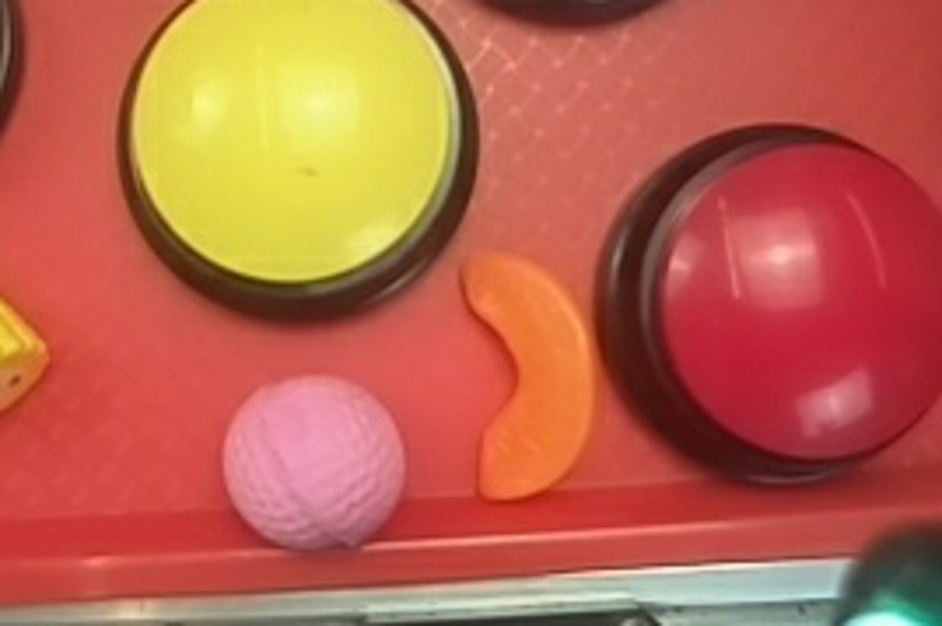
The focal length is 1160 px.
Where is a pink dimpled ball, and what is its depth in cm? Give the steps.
Pixel: (316, 463)
Edge pixels: (222, 461), (404, 461)
Size in the image = 404 − 222 = 182 px
Real size ≈ 4.0 cm
Depth = focal length × real size ÷ size in the image = 1160 × 4.0 ÷ 182 = 25.5 cm
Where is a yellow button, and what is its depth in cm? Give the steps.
Pixel: (295, 131)
Edge pixels: (124, 141), (474, 141)
Size in the image = 474 − 124 = 350 px
Real size ≈ 7.9 cm
Depth = focal length × real size ÷ size in the image = 1160 × 7.9 ÷ 350 = 26.2 cm
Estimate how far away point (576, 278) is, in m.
0.29
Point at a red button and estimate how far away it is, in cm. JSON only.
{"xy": [796, 292], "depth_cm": 25.2}
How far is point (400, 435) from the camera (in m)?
0.29
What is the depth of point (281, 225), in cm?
25.9
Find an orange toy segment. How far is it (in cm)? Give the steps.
Pixel: (534, 379)
Edge pixels: (526, 260), (542, 491)
Size in the image = √((542 − 526)² + (491 − 260)²) = 232 px
Real size ≈ 5.6 cm
Depth = focal length × real size ÷ size in the image = 1160 × 5.6 ÷ 232 = 28.0 cm
